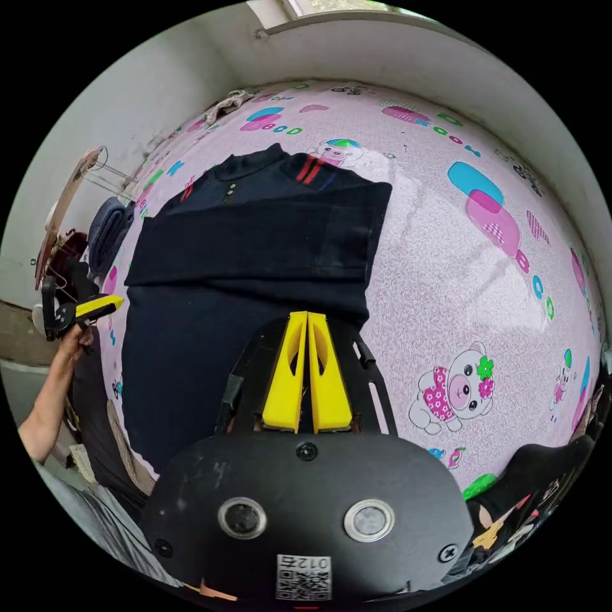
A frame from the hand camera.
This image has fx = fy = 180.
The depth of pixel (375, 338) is 0.33 m.
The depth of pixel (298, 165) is 0.42 m.
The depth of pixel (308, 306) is 0.33 m.
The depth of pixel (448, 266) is 0.31 m.
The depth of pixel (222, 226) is 0.43 m.
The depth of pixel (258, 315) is 0.36 m.
